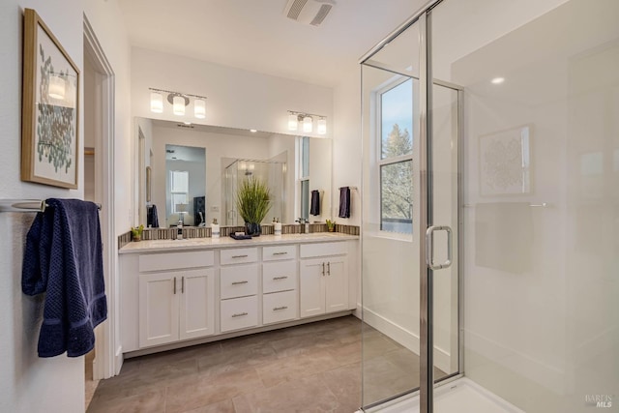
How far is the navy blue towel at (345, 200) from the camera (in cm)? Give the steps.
Edge pixels: (345, 186), (344, 218)
Real span ≈ 35.7 cm
Apparent span = sqrt((345 - 344)^2 + (218 - 186)^2) = 32 px
Focal length ≈ 280 px
Distance from the camera = focal length * real span / apparent span = 280 * 35.7 / 32 = 312.4 cm
